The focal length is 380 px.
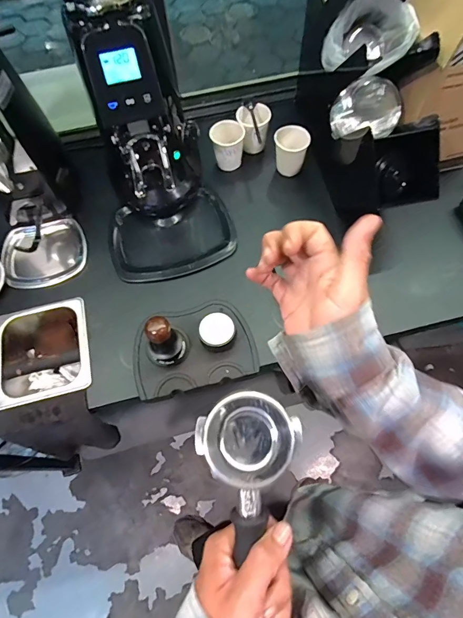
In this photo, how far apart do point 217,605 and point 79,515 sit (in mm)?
1364

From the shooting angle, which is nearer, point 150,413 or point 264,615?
point 264,615

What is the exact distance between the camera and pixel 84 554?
4.375ft

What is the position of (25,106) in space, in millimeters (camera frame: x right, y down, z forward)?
(-363, -356, 667)

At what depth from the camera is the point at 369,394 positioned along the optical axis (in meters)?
0.293

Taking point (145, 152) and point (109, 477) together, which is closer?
point (145, 152)

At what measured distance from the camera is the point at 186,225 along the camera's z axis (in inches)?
34.58

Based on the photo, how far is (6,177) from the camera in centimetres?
63.7

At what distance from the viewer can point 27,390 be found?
70.5cm

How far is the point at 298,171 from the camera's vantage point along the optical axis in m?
0.787

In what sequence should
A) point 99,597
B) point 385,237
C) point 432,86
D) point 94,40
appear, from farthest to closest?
point 99,597
point 385,237
point 432,86
point 94,40

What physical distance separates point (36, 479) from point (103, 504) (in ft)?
0.953

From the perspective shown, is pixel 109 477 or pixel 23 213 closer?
pixel 23 213

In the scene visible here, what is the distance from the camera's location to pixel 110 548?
1.343 meters

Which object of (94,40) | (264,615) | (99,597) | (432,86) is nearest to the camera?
(264,615)

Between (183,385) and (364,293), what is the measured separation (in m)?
0.410

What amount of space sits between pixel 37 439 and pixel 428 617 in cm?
62.6

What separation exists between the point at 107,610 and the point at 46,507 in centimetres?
41.1

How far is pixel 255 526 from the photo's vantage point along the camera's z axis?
293 mm

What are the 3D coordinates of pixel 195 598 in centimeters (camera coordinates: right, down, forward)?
(-2.7, 22.0, 28.7)

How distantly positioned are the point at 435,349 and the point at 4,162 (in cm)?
166.9

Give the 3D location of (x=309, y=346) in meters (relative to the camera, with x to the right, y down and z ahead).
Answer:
(0.061, 0.029, 0.300)

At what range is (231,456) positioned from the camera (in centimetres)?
22.8
